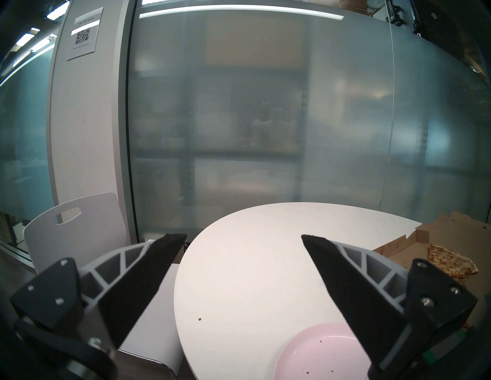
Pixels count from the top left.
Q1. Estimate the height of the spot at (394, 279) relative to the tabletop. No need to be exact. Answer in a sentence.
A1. Relative to the tabletop, the height of the spot at (394, 279) is 23 cm.

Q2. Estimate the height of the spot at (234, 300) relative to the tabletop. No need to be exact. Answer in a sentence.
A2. Measured up from the tabletop, the spot at (234, 300) is at 0 cm.

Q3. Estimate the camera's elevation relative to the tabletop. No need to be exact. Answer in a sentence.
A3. The lens's height over the tabletop is 27 cm.

